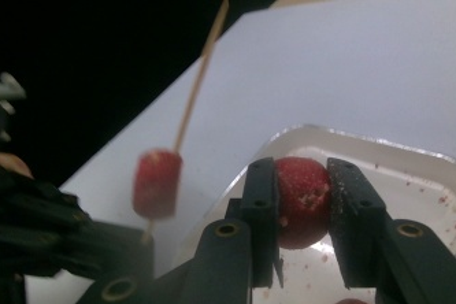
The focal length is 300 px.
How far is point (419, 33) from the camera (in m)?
0.260
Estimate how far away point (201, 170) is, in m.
0.291
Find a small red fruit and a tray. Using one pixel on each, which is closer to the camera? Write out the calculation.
Small red fruit: at (303, 174), depth ~ 9.4 cm
Tray: at (427, 188), depth ~ 16.5 cm
Depths: 9.4 < 16.5
Answer: small red fruit
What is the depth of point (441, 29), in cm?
24.9
